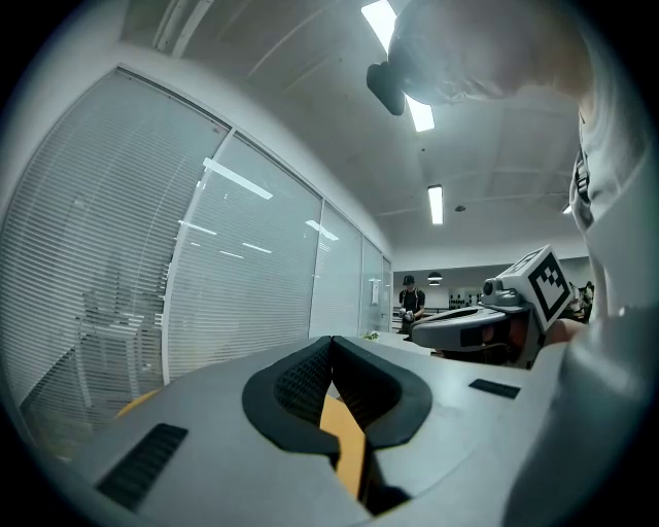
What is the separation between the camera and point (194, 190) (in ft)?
2.386

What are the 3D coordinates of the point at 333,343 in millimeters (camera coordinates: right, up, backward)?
(2, -56, -102)

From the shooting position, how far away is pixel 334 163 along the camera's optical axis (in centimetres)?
214.4

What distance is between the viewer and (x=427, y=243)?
397.1 cm

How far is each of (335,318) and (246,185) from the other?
5.455 feet

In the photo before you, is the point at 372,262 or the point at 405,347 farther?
the point at 372,262

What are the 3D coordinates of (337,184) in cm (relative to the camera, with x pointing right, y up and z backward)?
(10.7, 117.6, -214.6)

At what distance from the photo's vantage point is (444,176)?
255.2 cm

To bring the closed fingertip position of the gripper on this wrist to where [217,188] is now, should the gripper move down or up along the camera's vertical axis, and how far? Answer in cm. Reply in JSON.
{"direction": "up", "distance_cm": 56.2}

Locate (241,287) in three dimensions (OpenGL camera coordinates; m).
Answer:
(-0.603, -0.161, -0.972)

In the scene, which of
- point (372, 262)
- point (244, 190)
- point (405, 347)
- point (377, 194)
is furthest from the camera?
point (377, 194)

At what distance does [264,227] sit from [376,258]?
8.271ft

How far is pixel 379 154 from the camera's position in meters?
2.410

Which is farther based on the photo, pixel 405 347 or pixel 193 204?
pixel 405 347

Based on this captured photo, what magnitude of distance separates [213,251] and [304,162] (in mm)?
1394

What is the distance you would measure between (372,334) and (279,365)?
2232 mm

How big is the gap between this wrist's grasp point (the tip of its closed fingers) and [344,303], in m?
2.002

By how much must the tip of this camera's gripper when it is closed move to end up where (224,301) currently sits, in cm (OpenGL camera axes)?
(-67.7, -18.2, -76.0)

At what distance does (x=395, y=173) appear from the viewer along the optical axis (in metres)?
2.741

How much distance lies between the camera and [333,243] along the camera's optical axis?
1925mm

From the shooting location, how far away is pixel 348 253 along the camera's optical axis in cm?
223.9

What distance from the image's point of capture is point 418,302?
2688 mm

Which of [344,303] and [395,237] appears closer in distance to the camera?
[344,303]

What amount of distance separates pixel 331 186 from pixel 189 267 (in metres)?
1.866

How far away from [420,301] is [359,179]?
8.746 ft

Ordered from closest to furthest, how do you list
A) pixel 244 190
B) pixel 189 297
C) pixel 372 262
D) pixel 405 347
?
pixel 189 297
pixel 244 190
pixel 405 347
pixel 372 262

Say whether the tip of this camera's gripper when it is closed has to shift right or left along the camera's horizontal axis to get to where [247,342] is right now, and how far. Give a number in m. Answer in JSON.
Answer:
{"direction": "left", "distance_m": 0.585}
